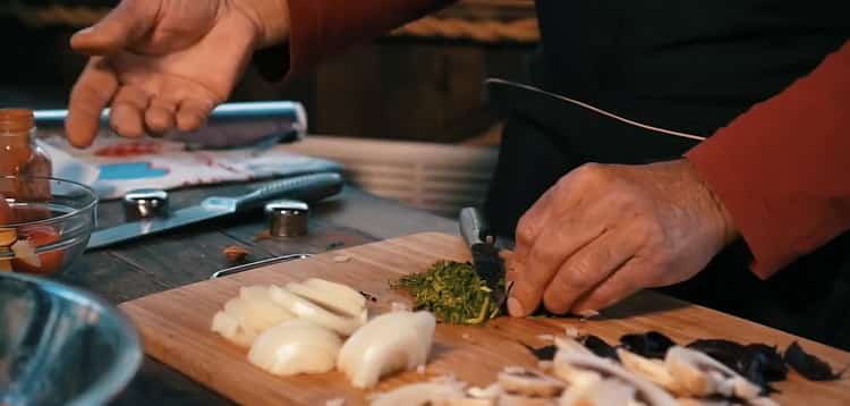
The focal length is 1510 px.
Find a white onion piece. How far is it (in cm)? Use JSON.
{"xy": [387, 347], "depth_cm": 87.7}
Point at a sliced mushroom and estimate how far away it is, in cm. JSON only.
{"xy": [705, 375], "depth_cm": 85.7}
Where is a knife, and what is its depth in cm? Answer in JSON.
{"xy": [222, 206], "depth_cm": 122.4}
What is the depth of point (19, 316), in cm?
76.9
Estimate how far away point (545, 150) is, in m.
1.244
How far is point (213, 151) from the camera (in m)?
1.507
